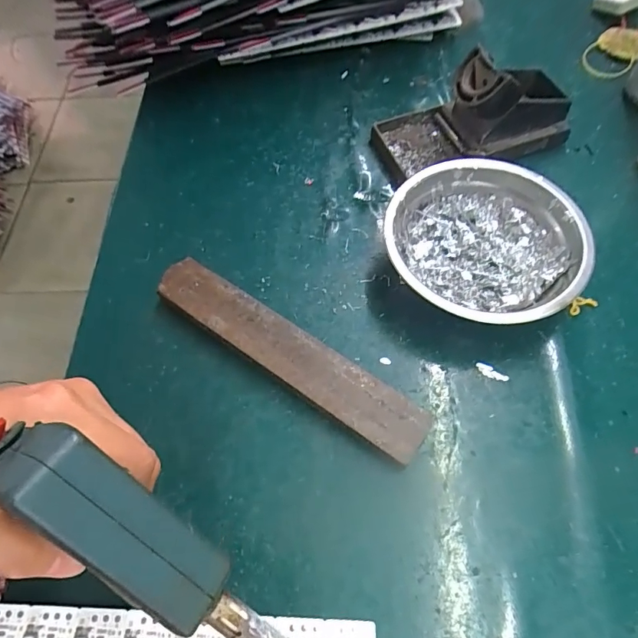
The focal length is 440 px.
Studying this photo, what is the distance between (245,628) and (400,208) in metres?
0.25

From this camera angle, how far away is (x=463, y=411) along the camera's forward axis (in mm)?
268

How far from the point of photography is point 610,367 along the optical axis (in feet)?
0.90

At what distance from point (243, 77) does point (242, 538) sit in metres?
0.41

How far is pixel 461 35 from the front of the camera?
0.42 metres

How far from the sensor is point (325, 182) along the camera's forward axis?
0.36 m

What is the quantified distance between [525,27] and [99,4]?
1.329ft

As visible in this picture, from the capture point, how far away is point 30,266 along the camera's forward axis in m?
1.28

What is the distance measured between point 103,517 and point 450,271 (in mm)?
250

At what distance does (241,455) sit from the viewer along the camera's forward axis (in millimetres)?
264

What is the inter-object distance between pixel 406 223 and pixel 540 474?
179 mm

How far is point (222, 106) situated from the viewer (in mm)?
413

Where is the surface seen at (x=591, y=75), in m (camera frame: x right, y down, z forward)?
(0.252, -0.225, 0.401)

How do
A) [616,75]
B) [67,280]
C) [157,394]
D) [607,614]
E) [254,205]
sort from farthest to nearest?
[67,280]
[616,75]
[254,205]
[157,394]
[607,614]

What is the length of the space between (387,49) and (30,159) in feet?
5.21

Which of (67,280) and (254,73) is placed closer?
(254,73)

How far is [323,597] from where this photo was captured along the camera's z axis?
0.745 ft

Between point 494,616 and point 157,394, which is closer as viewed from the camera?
point 494,616

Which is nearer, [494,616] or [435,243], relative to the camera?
[494,616]

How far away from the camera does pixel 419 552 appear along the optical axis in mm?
235

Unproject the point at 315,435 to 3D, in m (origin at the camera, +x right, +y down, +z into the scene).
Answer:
(-0.002, 0.071, 0.265)

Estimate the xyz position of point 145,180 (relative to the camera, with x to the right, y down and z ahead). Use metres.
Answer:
(-0.157, -0.125, 0.394)

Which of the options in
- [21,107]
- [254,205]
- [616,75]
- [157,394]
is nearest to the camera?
[157,394]
